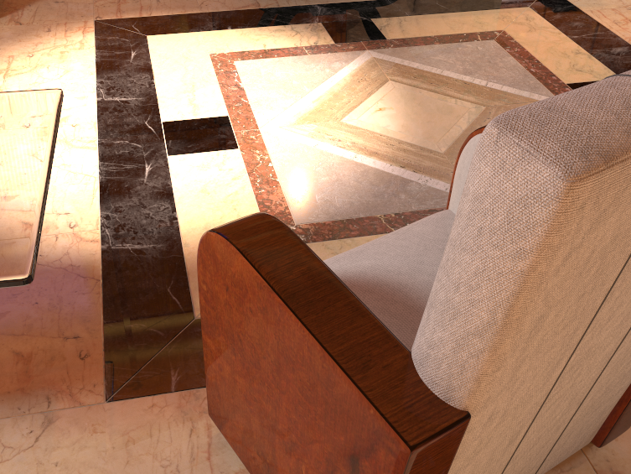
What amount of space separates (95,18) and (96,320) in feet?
6.69

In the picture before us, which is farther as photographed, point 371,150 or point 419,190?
point 371,150

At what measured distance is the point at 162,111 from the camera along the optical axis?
2.72 metres

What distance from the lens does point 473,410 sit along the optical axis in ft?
3.14

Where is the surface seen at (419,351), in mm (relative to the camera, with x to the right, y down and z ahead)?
(135, 149, 978)

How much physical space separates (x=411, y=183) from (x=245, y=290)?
1.32 m

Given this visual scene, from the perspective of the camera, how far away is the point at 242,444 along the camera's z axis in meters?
1.44

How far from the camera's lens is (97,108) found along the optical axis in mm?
2725

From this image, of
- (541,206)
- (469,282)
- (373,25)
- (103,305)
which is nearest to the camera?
(541,206)

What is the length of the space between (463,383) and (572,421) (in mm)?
501

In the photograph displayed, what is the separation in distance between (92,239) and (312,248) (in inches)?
25.0

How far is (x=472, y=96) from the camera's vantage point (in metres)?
2.89

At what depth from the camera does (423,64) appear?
3.11 m

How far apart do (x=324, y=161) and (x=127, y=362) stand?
1039mm

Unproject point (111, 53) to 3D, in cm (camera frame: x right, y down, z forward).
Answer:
(-87, -78, 311)

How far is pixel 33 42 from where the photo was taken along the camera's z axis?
10.4 feet

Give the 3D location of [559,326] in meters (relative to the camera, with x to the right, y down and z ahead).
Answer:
(0.30, 0.11, 0.92)

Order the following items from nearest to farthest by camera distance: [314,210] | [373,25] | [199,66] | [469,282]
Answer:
[469,282] → [314,210] → [199,66] → [373,25]

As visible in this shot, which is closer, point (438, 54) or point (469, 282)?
point (469, 282)

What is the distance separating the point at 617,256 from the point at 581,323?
127 mm

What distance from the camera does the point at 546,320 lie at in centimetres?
88

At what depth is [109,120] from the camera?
266 cm
